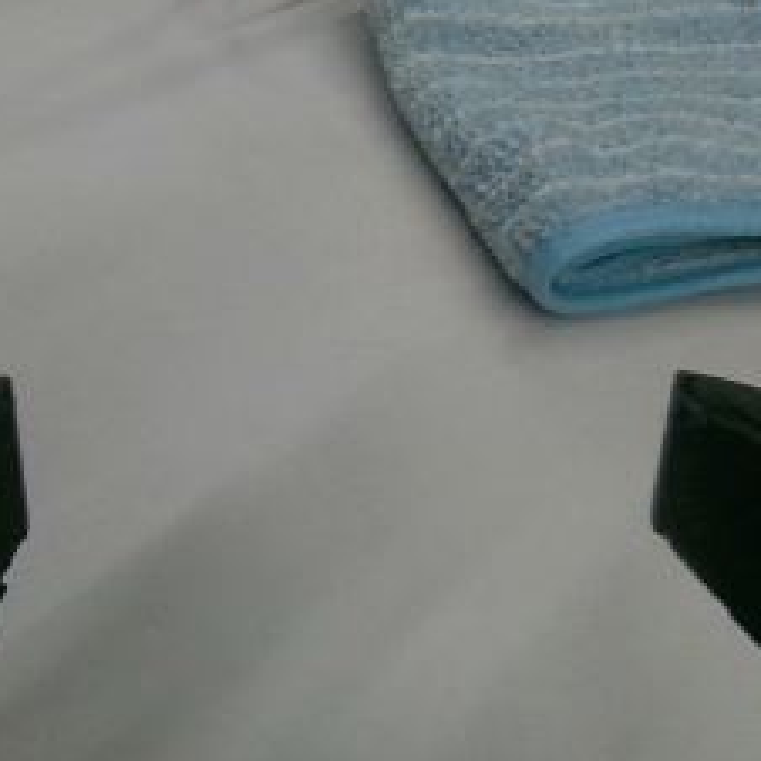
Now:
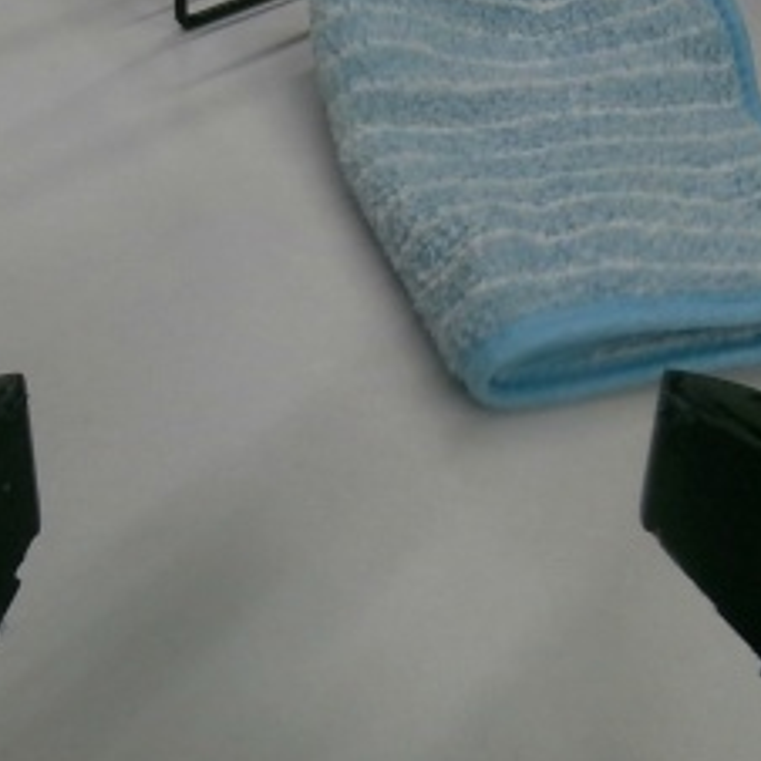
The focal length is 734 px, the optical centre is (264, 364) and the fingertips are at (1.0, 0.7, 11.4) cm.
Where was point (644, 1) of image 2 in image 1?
out of view
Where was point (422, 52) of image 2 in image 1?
out of view
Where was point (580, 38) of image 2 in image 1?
out of view
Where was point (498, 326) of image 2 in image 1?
[563, 224]
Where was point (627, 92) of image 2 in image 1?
[667, 31]
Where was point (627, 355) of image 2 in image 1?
[678, 268]
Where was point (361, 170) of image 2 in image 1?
[416, 93]
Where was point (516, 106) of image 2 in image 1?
[561, 40]
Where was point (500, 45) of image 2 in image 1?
out of view
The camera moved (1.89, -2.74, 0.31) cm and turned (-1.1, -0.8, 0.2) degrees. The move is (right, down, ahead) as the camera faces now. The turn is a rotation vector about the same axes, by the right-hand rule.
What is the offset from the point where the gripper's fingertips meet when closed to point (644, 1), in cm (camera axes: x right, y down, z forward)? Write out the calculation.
In image 1: out of view, so can't triangulate
Estimated depth ≈ 23.8 cm
Right of the camera ≈ 12.5 cm
Down from the camera ≈ -11.9 cm
Offset = (right, down, depth) − fingertips = (12.5, -11.9, 23.8) − (1.0, 0.7, 11.4) = (11.5, -12.6, 12.4) cm
Would closing now pinch that exact spot? no
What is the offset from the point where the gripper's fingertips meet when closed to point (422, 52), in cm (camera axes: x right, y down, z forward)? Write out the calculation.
In image 1: out of view, so can't triangulate
Estimated depth ≈ 21.7 cm
Right of the camera = (x − centre x) × depth ÷ focal length = (422 − 264) × 21.7 ÷ 734 = 4.7 cm
Down from the camera = (y − centre y) × depth ÷ focal length = (52 − 364) × 21.7 ÷ 734 = -9.2 cm
Offset = (right, down, depth) − fingertips = (4.7, -9.2, 21.7) − (1.0, 0.7, 11.4) = (3.7, -9.9, 10.3) cm
Would closing now pinch that exact spot? no
